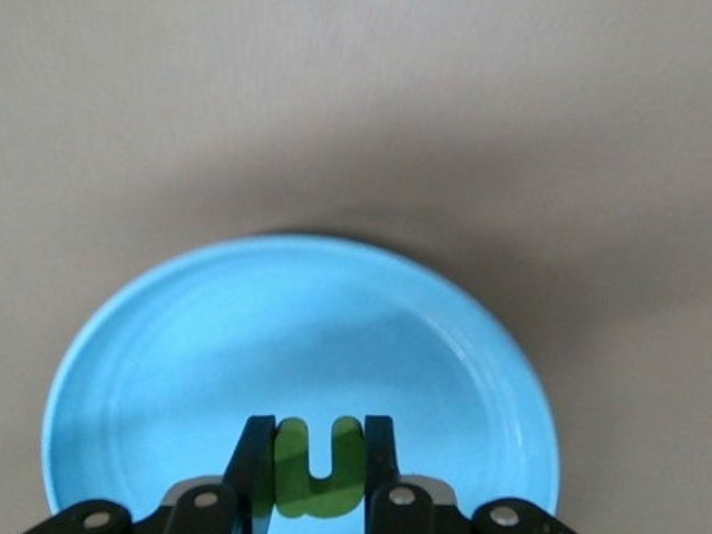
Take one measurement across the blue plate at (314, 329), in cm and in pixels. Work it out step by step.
Actual span ≈ 17.6 cm
Edges: (54, 380), (531, 371)
Apparent span = sqrt((531 - 54)^2 + (380 - 371)^2) = 477 px
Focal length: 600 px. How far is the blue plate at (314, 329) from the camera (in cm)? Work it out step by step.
Distance = focal length * actual span / apparent span = 600 * 17.6 / 477 = 22.1 cm
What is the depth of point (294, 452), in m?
0.15
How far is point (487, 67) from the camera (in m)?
0.21
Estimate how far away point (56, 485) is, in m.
0.23
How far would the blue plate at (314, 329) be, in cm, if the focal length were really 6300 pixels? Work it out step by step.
Distance = focal length * actual span / apparent span = 6300 * 17.6 / 477 = 232.5 cm
